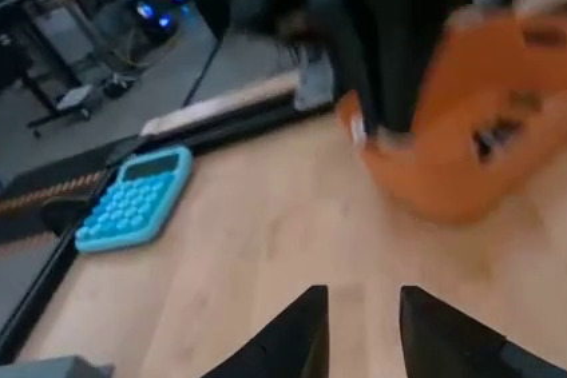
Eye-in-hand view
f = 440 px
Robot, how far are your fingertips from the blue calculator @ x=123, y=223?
0.431 metres.

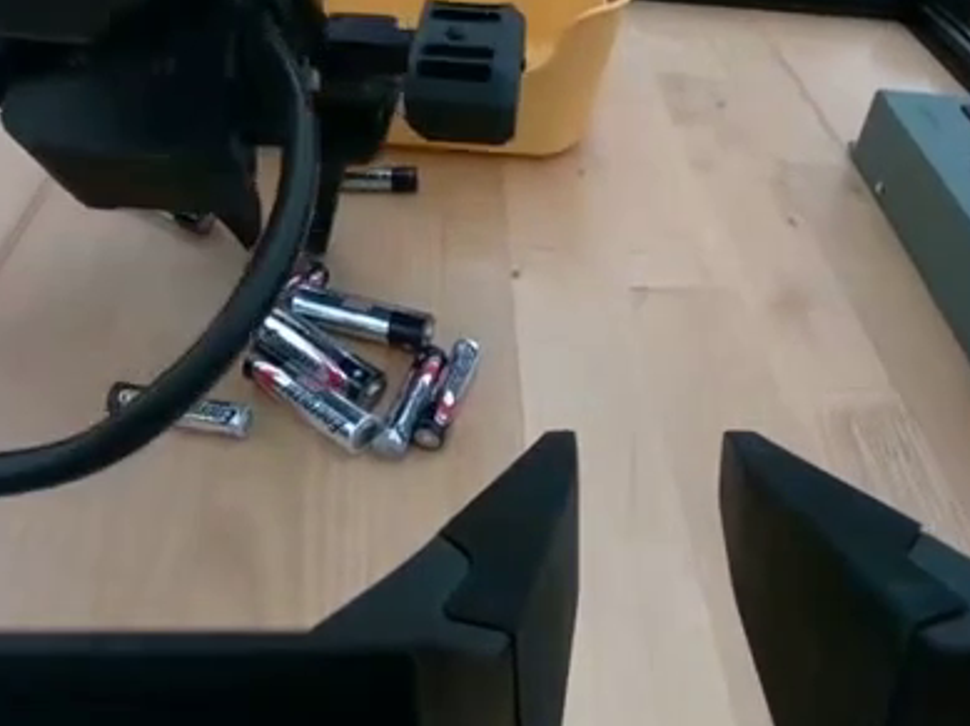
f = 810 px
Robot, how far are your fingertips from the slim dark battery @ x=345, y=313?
0.195 metres.

